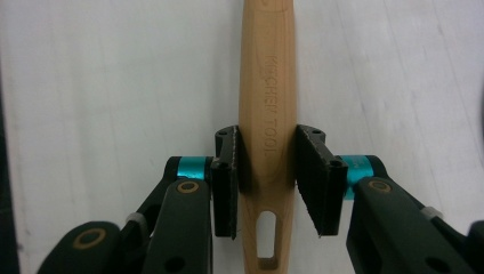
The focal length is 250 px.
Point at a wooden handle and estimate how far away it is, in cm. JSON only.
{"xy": [267, 70], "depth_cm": 8.6}
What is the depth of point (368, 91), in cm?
11.9
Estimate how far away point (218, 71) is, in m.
0.120
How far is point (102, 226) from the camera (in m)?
0.051
